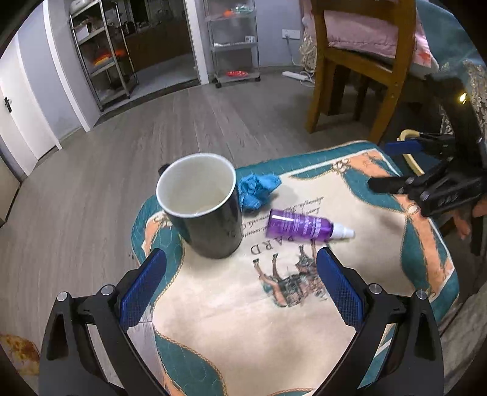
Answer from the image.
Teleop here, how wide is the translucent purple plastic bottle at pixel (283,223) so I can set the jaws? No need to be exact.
around 3 cm
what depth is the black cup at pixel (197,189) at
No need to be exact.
around 20 cm
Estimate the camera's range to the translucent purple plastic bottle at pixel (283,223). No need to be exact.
around 24 cm
